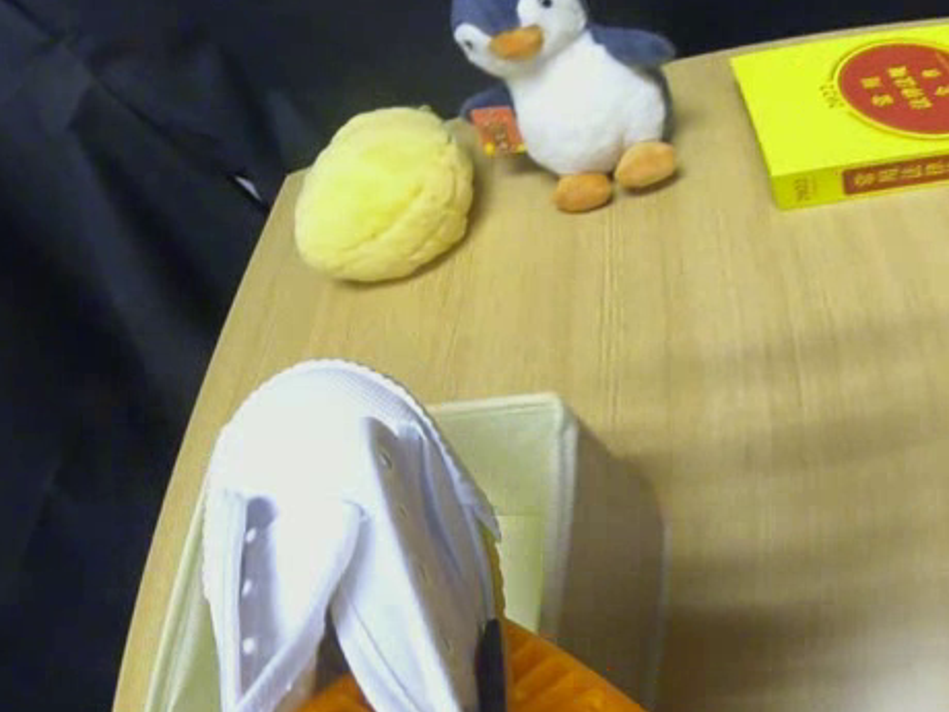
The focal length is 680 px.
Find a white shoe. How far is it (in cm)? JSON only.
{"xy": [345, 506], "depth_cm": 12.2}
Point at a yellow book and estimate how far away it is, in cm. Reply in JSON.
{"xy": [912, 104], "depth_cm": 37.6}
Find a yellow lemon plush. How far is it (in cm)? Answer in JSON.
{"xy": [382, 203], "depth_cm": 49.8}
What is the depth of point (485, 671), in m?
0.11
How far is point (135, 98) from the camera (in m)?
0.85
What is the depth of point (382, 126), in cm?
53.2
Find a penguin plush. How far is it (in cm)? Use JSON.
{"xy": [582, 89], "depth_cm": 44.8}
